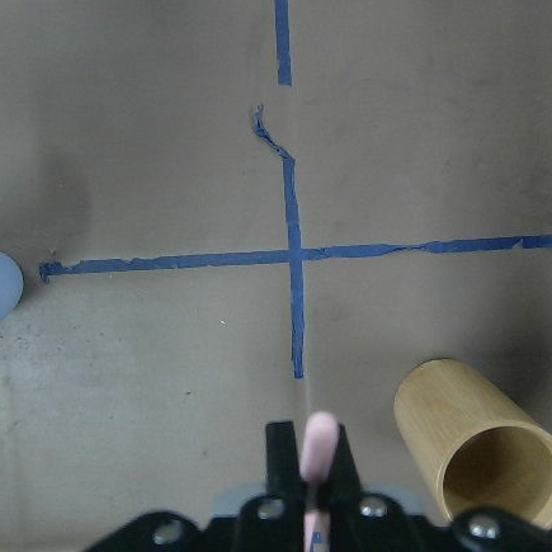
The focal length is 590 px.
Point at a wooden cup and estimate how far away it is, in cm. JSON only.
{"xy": [480, 451], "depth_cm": 45.1}
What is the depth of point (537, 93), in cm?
45.4
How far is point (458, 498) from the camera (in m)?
0.398
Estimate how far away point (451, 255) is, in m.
0.467
